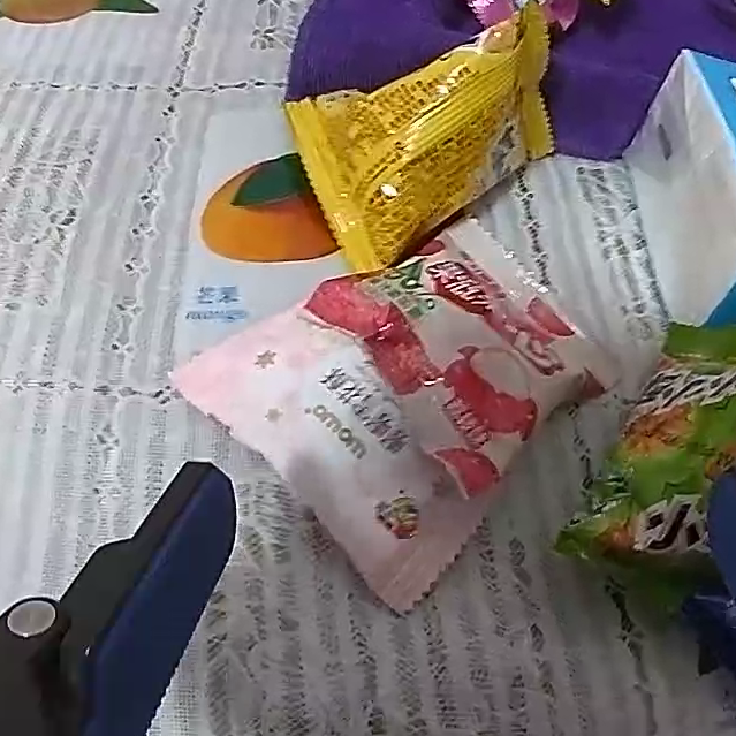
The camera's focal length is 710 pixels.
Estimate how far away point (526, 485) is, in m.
0.18
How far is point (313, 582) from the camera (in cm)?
14.6
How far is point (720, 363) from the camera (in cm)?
17.6
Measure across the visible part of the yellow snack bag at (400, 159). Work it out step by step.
Actual size ≈ 7.9 cm
Endpoints: (316, 194), (543, 101)
Size in the image = √((543 − 316)² + (194 − 101)²) = 245 px
